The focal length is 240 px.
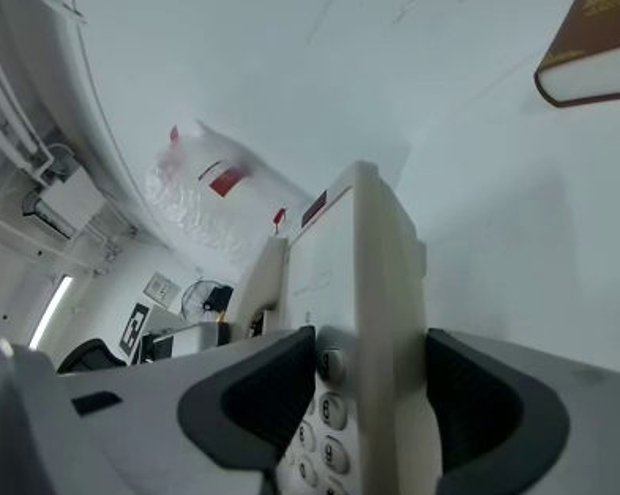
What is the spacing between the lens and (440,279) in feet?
0.644

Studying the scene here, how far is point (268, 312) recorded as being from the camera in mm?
193

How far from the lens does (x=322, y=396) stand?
0.357 feet

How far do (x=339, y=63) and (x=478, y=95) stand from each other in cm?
26.8

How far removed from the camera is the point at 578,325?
0.075m

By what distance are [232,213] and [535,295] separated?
2.564 feet

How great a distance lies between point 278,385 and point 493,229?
0.195 meters

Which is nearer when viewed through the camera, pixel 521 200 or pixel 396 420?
pixel 396 420

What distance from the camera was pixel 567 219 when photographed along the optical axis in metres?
0.101

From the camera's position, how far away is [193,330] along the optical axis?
0.581ft

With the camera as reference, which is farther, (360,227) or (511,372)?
(360,227)

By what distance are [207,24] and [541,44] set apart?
0.687 metres

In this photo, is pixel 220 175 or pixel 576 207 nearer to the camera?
pixel 576 207

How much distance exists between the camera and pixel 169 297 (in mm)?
4797

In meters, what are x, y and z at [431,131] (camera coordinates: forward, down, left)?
(0.393, -0.229, -0.234)

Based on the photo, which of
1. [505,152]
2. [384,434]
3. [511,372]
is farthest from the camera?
[505,152]

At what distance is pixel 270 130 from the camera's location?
0.633m

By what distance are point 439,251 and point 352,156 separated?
16.73 inches

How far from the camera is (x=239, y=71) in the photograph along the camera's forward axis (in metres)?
0.506

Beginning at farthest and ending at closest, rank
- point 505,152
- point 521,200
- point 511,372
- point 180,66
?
1. point 180,66
2. point 505,152
3. point 521,200
4. point 511,372

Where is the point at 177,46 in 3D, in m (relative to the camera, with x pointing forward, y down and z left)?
(0.518, -0.541, 0.409)

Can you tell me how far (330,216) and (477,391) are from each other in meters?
0.104

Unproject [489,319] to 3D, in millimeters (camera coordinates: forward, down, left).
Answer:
(133, 54, -120)
